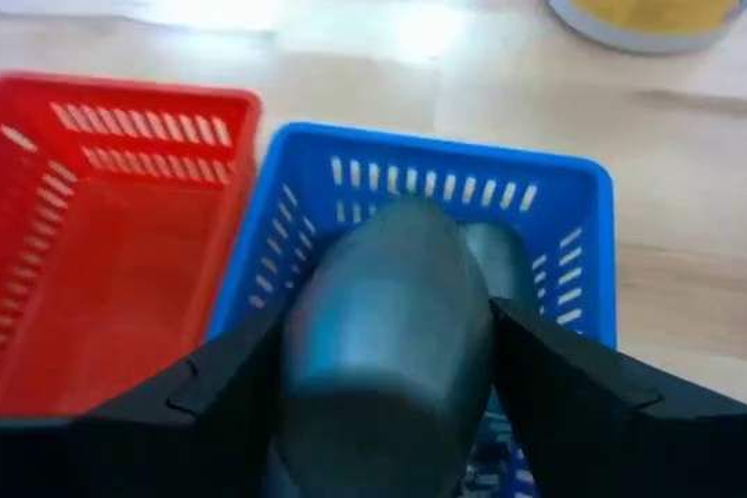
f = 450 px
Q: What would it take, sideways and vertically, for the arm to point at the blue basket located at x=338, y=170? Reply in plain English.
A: Move 1.6 cm to the left and 2.4 cm up.
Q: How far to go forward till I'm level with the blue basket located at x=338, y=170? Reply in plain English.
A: 7.0 cm along the approach axis.
